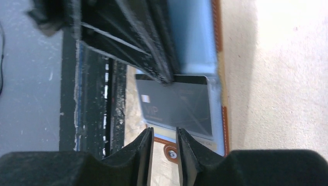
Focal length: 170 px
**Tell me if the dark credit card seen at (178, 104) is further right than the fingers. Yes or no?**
Yes

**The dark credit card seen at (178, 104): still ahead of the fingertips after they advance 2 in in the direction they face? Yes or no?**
No

